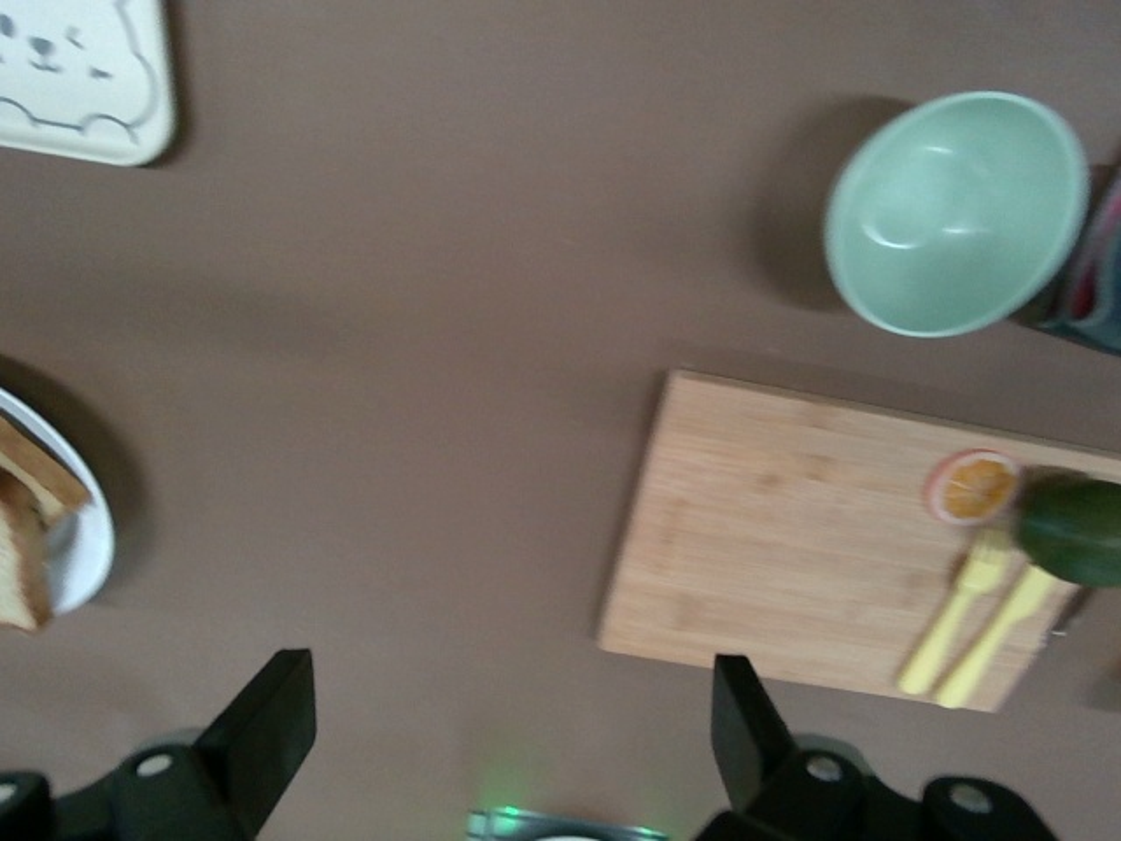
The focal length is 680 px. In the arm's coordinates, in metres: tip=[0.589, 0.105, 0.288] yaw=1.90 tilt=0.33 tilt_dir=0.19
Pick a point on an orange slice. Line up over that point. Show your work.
Orange slice: at (974, 486)
Where the gripper would land: (563, 319)
Offset right in the picture: about 0.270 m
Offset up in the picture: about -0.107 m
Picture right, in the arm's axes = (cos(yaw), sin(yaw)) = (cos(1.90), sin(1.90)) = (-0.323, 0.946)
Picture up, in the arm's axes = (-sin(yaw), cos(yaw)) = (-0.946, -0.323)
Move = offset right * picture right + offset up * picture up = 0.270 * (-0.323, 0.946) + (-0.107) * (-0.946, -0.323) = (0.014, 0.290) m
New position = tip + move = (0.589, 0.105) + (0.014, 0.290) = (0.603, 0.395) m
Length of the move = sqrt(0.014^2 + 0.290^2) = 0.290 m
Lined up before the move (within 0.02 m)? 0.290 >= 0.02, so no
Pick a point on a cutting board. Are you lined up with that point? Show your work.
Cutting board: at (783, 544)
Where the gripper would land: (563, 319)
Offset right in the picture: about 0.153 m
Offset up in the picture: about -0.159 m
Picture right, in the arm's axes = (cos(yaw), sin(yaw)) = (cos(1.90), sin(1.90)) = (-0.323, 0.946)
Picture up, in the arm's axes = (-sin(yaw), cos(yaw)) = (-0.946, -0.323)
Move = offset right * picture right + offset up * picture up = 0.153 * (-0.323, 0.946) + (-0.159) * (-0.946, -0.323) = (0.101, 0.196) m
New position = tip + move = (0.589, 0.105) + (0.101, 0.196) = (0.690, 0.301) m
Length of the move = sqrt(0.101^2 + 0.196^2) = 0.220 m
Lined up (within 0.02 m)? 0.220 >= 0.02, so no
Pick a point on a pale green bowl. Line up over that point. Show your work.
Pale green bowl: at (955, 214)
Where the gripper would land: (563, 319)
Offset right in the picture: about 0.217 m
Offset up in the picture: about 0.066 m
Picture right, in the arm's axes = (cos(yaw), sin(yaw)) = (cos(1.90), sin(1.90)) = (-0.323, 0.946)
Picture up, in the arm's axes = (-sin(yaw), cos(yaw)) = (-0.946, -0.323)
Move = offset right * picture right + offset up * picture up = 0.217 * (-0.323, 0.946) + 0.066 * (-0.946, -0.323) = (-0.133, 0.184) m
New position = tip + move = (0.589, 0.105) + (-0.133, 0.184) = (0.456, 0.289) m
Length of the move = sqrt((-0.133)^2 + 0.184^2) = 0.227 m
Lined up before the move (within 0.02 m)? 0.227 >= 0.02, so no
